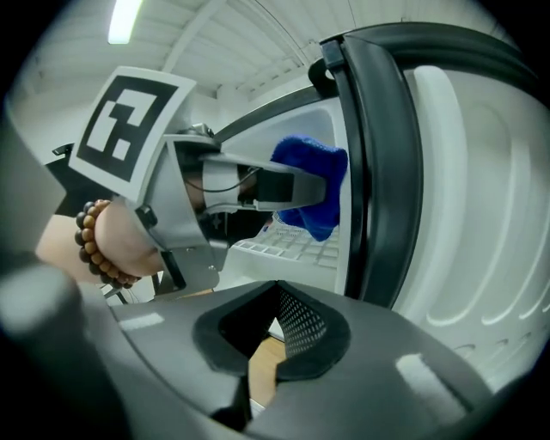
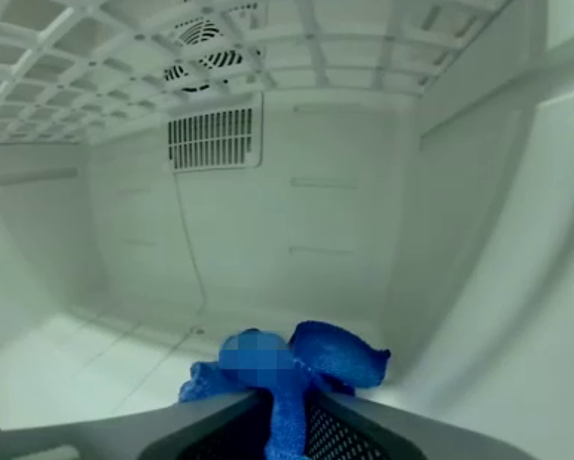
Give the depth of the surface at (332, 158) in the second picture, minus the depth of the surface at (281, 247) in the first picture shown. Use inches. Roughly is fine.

-3 inches.

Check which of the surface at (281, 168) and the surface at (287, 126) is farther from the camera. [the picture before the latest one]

The surface at (287, 126).

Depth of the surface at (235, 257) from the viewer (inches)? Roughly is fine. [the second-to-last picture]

18 inches.

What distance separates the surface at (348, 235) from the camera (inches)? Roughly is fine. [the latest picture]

7 inches.

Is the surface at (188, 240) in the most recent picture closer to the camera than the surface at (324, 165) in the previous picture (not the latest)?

No.

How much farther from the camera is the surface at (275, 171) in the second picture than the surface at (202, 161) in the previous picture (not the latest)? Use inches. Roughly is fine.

5 inches.

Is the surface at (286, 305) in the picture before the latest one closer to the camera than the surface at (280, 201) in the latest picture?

Yes.

